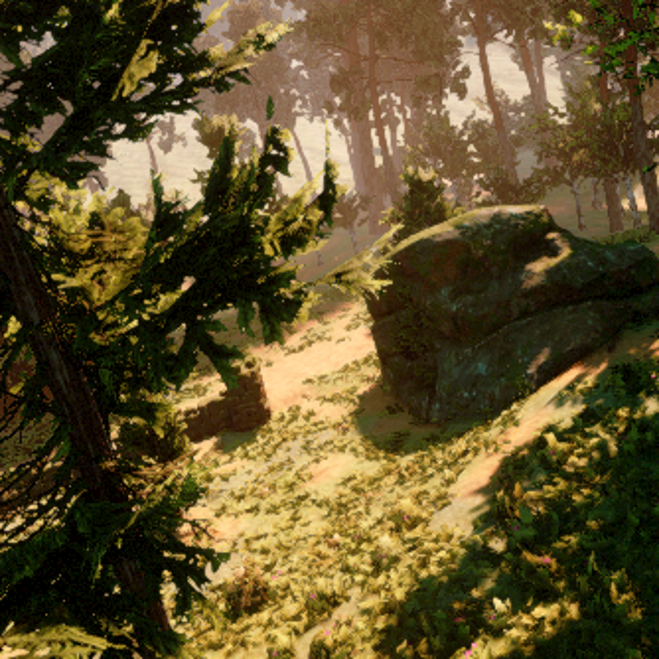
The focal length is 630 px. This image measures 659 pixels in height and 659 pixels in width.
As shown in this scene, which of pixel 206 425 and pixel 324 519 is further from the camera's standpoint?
pixel 206 425

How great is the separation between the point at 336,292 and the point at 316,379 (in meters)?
12.7

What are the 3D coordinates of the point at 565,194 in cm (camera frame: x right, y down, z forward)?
(2140, -1254, 5698)

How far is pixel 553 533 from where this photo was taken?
1035 cm

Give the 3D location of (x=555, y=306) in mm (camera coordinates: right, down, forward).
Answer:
(5536, -638, 15697)

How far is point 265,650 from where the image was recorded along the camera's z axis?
35.2ft

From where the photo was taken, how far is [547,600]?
9494mm

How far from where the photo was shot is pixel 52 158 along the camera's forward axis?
215 inches

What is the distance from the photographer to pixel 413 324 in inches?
697

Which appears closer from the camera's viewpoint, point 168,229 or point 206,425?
point 168,229

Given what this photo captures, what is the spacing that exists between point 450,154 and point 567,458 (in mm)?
41218

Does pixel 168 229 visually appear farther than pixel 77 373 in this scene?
No

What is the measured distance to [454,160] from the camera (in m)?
49.4

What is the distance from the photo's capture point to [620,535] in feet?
32.1

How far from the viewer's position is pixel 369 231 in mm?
56104

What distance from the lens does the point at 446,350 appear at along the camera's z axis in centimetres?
1687

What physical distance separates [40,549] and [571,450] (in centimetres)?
944

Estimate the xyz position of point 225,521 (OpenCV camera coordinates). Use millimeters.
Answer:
(-2464, 4428, 15382)

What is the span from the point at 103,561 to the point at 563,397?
35.3 feet

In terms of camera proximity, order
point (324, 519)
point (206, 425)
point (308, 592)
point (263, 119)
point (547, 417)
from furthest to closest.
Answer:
point (263, 119) > point (206, 425) > point (324, 519) > point (547, 417) > point (308, 592)

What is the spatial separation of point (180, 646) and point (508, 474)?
8966 millimetres

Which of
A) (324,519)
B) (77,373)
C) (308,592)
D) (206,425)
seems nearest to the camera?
(77,373)

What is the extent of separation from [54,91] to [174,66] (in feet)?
4.44
